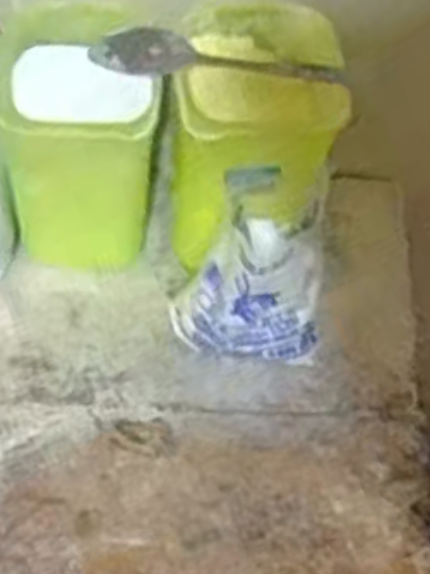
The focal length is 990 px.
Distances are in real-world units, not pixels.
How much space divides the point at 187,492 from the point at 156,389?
0.242ft

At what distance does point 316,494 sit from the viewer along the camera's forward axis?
24.14 inches

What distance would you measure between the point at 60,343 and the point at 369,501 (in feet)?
0.735

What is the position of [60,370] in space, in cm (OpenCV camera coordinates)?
(-10.1, 5.5, 64.5)

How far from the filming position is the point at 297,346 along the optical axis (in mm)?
642

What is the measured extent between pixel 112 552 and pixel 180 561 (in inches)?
1.65

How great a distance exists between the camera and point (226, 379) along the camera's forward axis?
2.142 ft

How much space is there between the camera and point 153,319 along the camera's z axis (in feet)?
2.202

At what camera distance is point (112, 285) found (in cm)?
68.5

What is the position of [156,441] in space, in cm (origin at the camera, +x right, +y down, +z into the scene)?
(-3.7, 9.8, 62.5)

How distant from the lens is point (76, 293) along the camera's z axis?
26.70 inches

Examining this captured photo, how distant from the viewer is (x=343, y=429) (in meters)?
0.641

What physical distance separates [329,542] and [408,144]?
287 millimetres

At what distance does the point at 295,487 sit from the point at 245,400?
6.6 centimetres

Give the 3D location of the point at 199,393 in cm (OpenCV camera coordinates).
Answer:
(-1.0, 7.0, 64.6)

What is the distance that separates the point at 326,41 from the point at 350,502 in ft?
0.911

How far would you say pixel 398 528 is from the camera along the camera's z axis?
60.7 centimetres

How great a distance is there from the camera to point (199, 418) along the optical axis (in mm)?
636
